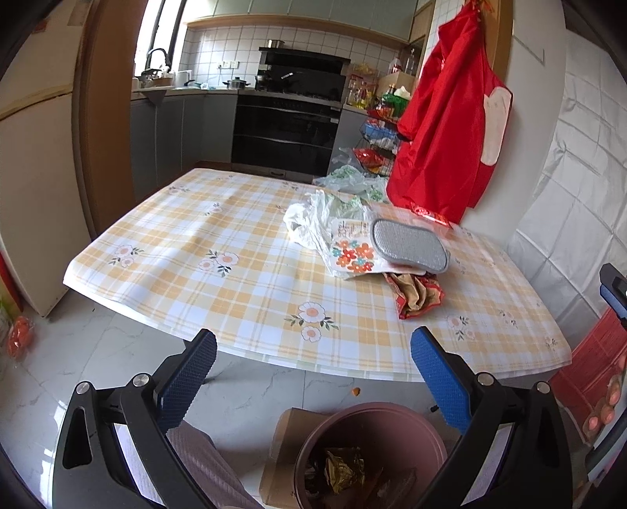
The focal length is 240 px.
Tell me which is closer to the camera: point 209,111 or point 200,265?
point 200,265

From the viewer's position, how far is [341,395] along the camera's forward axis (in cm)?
71.8

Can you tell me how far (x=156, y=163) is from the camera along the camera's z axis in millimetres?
1329

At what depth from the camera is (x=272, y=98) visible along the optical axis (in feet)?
5.55

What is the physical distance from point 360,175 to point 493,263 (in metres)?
0.96

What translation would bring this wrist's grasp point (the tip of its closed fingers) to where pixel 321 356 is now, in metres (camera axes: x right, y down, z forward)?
(0.012, 0.089, 0.161)

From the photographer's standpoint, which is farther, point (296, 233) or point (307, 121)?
point (307, 121)

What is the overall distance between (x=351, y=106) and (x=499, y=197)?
1.50m

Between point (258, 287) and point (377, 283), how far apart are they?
21.1 centimetres

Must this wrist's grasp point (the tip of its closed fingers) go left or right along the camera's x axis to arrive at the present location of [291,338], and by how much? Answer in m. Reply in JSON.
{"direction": "left", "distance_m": 0.026}

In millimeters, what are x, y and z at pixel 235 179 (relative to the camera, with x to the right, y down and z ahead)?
(-236, -249, 693)

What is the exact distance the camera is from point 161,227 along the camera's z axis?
43.4 cm

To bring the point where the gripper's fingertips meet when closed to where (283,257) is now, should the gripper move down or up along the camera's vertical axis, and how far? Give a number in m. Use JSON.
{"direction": "up", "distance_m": 0.040}

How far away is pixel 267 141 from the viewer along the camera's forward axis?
76.48 inches

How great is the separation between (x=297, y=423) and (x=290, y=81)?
253.0cm

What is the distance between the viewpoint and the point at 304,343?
302 millimetres

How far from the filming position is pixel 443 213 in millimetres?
756

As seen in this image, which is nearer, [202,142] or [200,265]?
[200,265]

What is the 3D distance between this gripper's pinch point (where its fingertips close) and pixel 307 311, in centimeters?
22.1

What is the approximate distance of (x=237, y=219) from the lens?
507 mm

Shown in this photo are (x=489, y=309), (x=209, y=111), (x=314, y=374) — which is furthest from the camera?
(x=209, y=111)

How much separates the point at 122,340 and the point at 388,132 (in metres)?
1.77

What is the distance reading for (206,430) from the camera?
1.731 ft

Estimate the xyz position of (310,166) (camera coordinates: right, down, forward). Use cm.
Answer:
(-1.3, -84.6, 207.8)

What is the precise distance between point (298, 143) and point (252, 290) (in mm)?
1919

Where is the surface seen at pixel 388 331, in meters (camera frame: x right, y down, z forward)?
(0.118, 0.108, 0.345)

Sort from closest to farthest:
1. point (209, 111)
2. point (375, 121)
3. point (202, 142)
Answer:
point (375, 121) → point (209, 111) → point (202, 142)
